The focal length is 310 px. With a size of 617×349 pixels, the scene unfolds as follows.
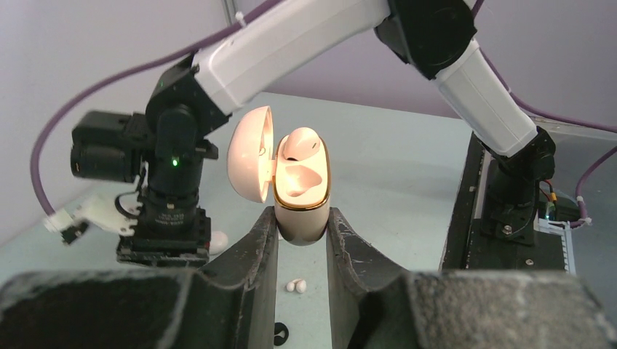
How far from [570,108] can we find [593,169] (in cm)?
18.4

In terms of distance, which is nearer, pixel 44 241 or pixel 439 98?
pixel 44 241

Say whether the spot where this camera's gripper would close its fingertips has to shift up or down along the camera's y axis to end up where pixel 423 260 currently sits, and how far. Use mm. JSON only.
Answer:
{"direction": "down", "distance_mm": 107}

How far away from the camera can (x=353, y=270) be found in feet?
0.249

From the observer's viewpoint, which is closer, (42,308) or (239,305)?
(42,308)

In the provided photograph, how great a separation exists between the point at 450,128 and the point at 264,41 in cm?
57.7

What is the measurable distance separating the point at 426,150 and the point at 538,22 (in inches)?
12.86

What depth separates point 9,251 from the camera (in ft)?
1.806

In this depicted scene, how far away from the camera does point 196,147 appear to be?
12.86 inches

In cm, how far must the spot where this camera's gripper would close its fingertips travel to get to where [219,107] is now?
19.3

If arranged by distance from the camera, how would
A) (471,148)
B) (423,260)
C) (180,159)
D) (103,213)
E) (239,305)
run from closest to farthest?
(239,305) < (180,159) < (103,213) < (423,260) < (471,148)

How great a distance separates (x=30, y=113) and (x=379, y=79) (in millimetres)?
756

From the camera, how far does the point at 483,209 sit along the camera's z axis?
505 mm

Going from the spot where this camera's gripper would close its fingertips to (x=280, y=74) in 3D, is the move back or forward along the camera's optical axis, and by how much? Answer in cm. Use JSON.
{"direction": "forward", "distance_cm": 14.2}

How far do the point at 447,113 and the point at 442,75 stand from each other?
54.3cm

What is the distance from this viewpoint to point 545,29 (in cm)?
61.3

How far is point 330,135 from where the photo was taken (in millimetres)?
742

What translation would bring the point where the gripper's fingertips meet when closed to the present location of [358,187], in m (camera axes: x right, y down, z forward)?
(0.092, 0.004, 0.442)

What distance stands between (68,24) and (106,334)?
2.508 ft

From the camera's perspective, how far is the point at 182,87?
11.39 inches

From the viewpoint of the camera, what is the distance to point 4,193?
1.824ft

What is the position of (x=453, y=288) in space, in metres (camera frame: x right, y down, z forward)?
(0.015, 0.012, 0.033)

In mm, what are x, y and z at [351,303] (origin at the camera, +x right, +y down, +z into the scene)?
(8, 25, 62)

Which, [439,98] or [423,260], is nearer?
[423,260]

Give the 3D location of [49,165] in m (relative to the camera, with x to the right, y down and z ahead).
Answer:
(-0.514, -0.020, 0.607)

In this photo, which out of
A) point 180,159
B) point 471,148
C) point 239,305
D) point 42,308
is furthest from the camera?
point 471,148

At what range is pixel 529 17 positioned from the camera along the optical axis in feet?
2.014
